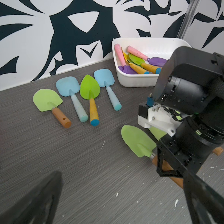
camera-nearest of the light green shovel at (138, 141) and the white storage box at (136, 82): light green shovel
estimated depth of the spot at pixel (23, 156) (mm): 330
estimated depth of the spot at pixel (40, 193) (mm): 77
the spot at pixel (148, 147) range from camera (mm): 319
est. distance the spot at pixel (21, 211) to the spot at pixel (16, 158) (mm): 331
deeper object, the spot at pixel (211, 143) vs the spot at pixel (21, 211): spot at pixel (211, 143)
